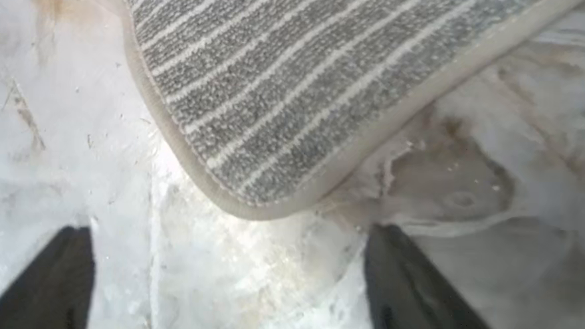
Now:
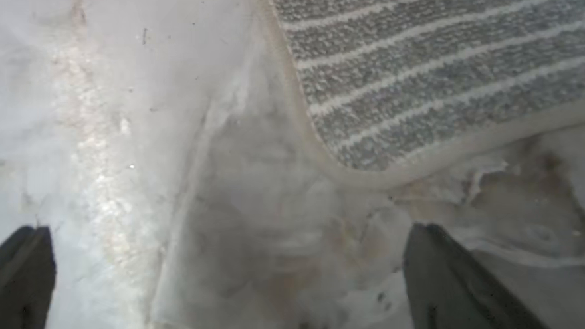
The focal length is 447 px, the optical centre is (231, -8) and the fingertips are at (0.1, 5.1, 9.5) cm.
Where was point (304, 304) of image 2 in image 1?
out of view
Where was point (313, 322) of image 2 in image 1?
out of view
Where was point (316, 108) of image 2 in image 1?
[212, 162]
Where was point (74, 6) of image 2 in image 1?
[34, 137]
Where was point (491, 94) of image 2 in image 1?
[365, 87]
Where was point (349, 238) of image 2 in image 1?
[291, 262]
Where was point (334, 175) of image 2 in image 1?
[252, 213]
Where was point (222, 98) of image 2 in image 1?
[159, 172]
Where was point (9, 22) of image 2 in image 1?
out of view
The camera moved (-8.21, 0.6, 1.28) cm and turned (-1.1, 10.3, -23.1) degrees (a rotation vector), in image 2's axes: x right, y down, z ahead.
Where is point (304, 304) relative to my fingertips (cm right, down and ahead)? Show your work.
Same point in image 1: out of view, so can't triangulate
Estimated depth ~ 14.1 cm
Right of the camera ~ 2.3 cm
Down from the camera ~ 9.2 cm
Offset = (right, down, depth) - fingertips = (2.3, 9.2, 14.1) - (0.1, 5.1, 9.5) = (2.2, 4.1, 4.6) cm
If I closed now, would that point be between the fingertips? no
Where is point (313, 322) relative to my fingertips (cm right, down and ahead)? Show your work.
Same point in image 1: out of view, so can't triangulate
Estimated depth ~ 13.9 cm
Right of the camera ~ 2.5 cm
Down from the camera ~ 9.6 cm
Offset = (right, down, depth) - fingertips = (2.5, 9.6, 13.9) - (0.1, 5.1, 9.5) = (2.4, 4.5, 4.4) cm
If I closed now, would that point be between the fingertips? no
